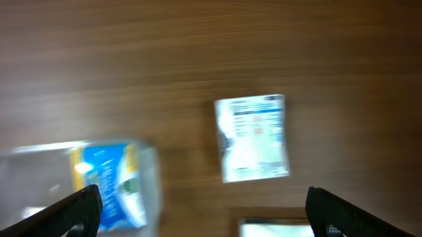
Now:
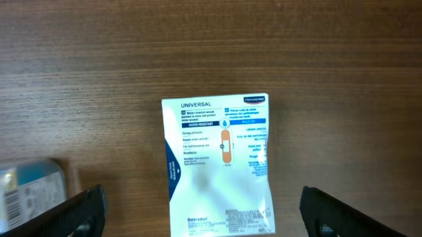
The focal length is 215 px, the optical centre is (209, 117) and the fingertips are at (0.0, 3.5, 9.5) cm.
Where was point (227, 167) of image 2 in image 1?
[259, 137]
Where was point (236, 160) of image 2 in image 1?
[263, 133]
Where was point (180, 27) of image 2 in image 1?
[224, 54]
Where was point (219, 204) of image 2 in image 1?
[253, 159]
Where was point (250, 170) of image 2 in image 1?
[272, 139]
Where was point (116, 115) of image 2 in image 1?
[183, 110]
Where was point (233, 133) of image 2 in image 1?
[261, 118]
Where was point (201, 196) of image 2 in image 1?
[243, 154]
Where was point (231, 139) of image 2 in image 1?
[260, 121]
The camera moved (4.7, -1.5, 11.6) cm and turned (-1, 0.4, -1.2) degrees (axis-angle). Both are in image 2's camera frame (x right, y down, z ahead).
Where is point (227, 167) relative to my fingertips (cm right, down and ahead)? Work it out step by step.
Same point in image 1: (259, 137)
Lens distortion: small
Without the rotation = (259, 137) rotated by (1, -0.4, 1.2) degrees = (257, 134)
Disparity in y = 134 - 167 = -33 px
Pixels from centre = 134 - 117 = 17 px
Depth = (focal length × move down - pixels from centre × move ahead) / disparity = (215 × (-1.5) - 17 × 11.6) / (-33) = (-322.5 - 197.2) / (-33) = -519.7 / (-33) = 15.7 cm
Right of the camera = (x - centre x) × depth / focal length = (227 - 209) × 15.7 / 215 = 1.3 cm
Down from the camera = (y - centre y) × depth / focal length = (167 - 117) × 15.7 / 215 = 3.7 cm
From the fingertips = (right, down, depth) - fingertips = (1.3, 3.7, 15.7) - (0.0, 3.5, 9.5) = (1.3, 0.2, 6.2) cm
Is that point where the fingertips would close? no
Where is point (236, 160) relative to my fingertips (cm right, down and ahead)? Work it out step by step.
Same point in image 1: (263, 133)
Lens distortion: small
Without the rotation = (263, 133) rotated by (1, -0.4, 1.2) degrees = (261, 130)
Disparity in y = 130 - 160 = -30 px
Pixels from centre = 130 - 117 = 13 px
Depth = (focal length × move down - pixels from centre × move ahead) / disparity = (215 × (-1.5) - 13 × 11.6) / (-30) = (-322.5 - 150.8) / (-30) = -473.3 / (-30) = 15.8 cm
Right of the camera = (x - centre x) × depth / focal length = (236 - 209) × 15.8 / 215 = 2.0 cm
Down from the camera = (y - centre y) × depth / focal length = (160 - 117) × 15.8 / 215 = 3.2 cm
From the fingertips = (right, down, depth) - fingertips = (2.0, 3.2, 15.8) - (0.0, 3.5, 9.5) = (2.0, -0.3, 6.3) cm
Is that point where the fingertips would close? no
